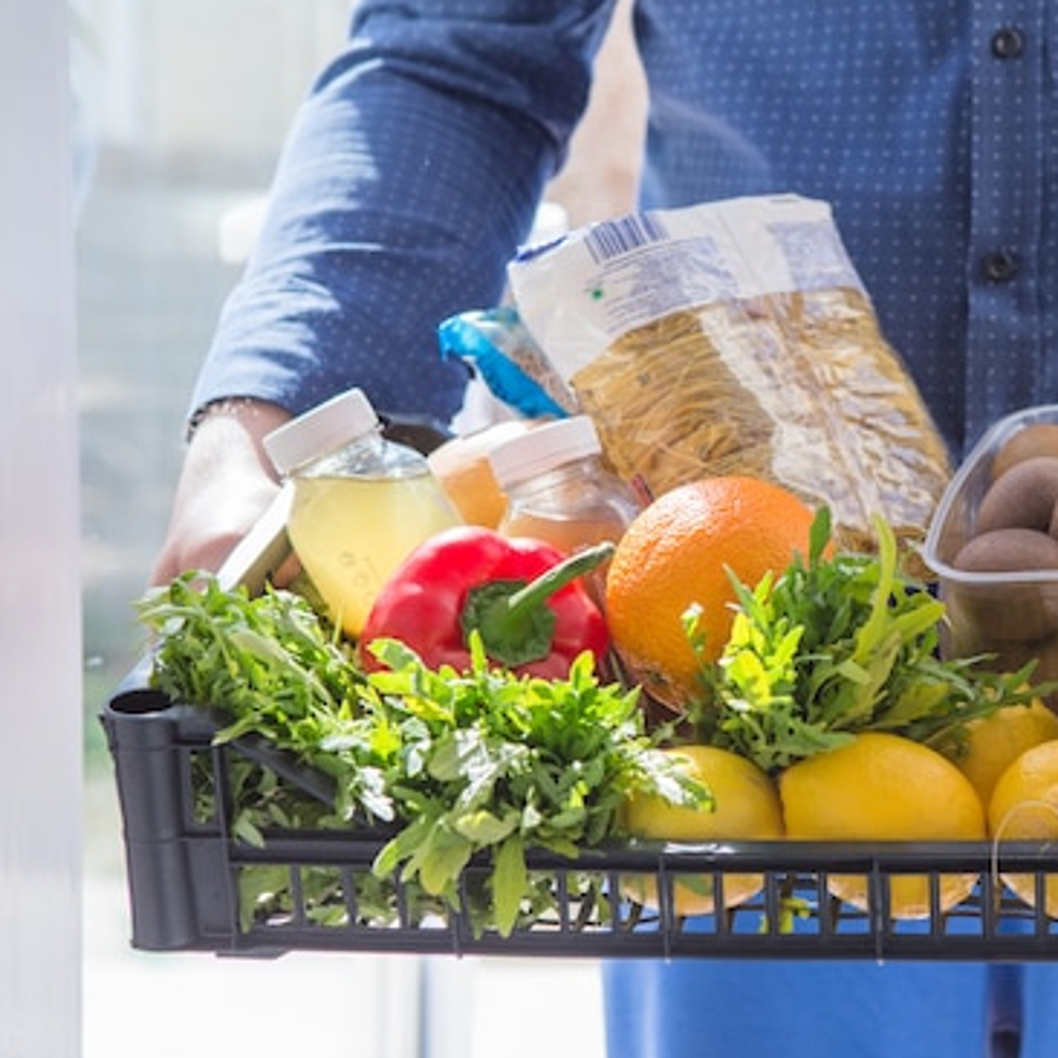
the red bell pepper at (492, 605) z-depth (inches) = 50.3
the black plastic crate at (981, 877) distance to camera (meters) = 1.198
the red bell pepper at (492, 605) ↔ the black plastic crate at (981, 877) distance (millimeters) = 218
